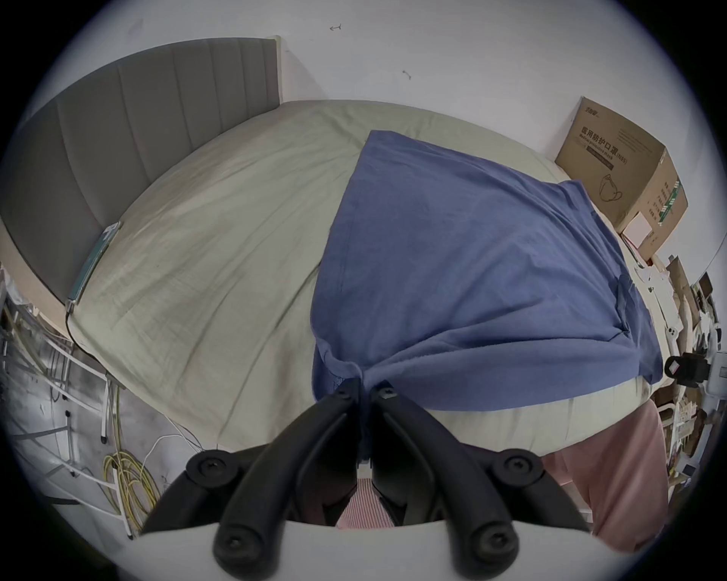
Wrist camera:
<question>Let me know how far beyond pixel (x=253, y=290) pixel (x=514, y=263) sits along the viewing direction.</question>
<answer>approx. 0.041 metres</answer>
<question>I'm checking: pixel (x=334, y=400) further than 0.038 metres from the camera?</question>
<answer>yep</answer>
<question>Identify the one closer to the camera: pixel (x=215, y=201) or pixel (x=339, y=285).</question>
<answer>pixel (x=339, y=285)</answer>
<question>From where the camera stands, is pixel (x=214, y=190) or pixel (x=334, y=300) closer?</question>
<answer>pixel (x=334, y=300)</answer>
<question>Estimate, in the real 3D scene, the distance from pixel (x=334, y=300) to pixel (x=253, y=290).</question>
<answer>approx. 0.066 metres</answer>
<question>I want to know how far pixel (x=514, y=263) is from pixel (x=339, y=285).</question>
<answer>approx. 0.187 metres</answer>
